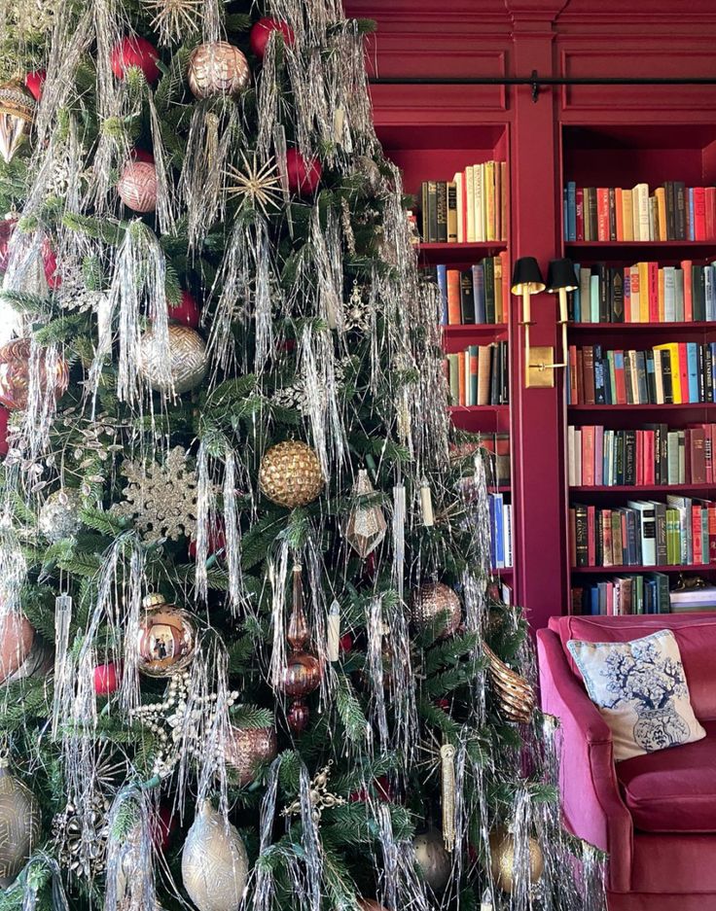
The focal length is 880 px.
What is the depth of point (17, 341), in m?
1.562
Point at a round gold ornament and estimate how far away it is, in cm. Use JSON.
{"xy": [164, 638], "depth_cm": 143.6}
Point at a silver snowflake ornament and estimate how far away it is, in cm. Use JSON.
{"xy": [161, 497], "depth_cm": 154.3}
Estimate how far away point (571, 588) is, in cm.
412.5
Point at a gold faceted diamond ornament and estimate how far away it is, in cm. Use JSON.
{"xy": [365, 518], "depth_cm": 159.2}
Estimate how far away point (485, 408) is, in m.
4.104
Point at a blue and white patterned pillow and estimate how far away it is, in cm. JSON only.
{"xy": [639, 691], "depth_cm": 295.9}
